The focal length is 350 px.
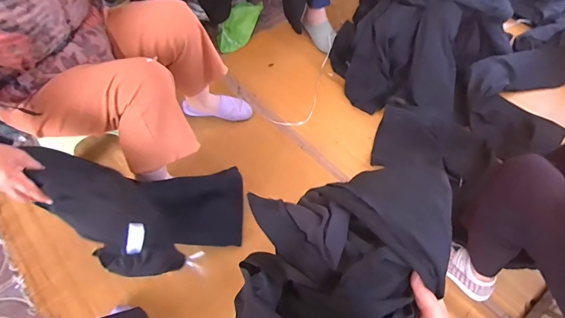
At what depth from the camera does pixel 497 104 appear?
1.208 metres

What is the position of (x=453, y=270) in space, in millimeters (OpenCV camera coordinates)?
(449, 292, 906)

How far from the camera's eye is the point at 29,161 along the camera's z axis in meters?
0.742

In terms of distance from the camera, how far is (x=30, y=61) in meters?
0.793

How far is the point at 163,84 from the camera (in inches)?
31.88

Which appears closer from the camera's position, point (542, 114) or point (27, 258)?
point (27, 258)

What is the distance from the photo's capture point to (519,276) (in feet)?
3.007

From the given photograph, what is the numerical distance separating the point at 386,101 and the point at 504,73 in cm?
38.5

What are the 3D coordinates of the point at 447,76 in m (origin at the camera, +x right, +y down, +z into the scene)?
(0.527, -0.265, 1.115)

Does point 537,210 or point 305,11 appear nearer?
point 537,210

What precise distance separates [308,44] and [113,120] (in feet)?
2.778

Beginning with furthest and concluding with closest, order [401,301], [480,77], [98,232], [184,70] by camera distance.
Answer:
1. [480,77]
2. [184,70]
3. [98,232]
4. [401,301]

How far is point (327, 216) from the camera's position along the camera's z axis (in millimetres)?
409

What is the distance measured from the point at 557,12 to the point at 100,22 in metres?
1.615

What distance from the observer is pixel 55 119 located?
85.7cm

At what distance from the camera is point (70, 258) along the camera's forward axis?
0.957 meters

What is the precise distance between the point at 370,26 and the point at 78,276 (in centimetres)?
114.8

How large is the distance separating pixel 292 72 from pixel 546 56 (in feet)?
3.003

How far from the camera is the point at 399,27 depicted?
3.750ft

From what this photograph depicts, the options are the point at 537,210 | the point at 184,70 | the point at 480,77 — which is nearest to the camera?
the point at 537,210

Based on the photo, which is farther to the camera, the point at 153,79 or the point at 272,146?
the point at 272,146

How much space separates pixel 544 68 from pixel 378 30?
660 millimetres

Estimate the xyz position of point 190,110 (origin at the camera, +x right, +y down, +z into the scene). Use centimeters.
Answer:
(-31.7, -16.7, 121.5)
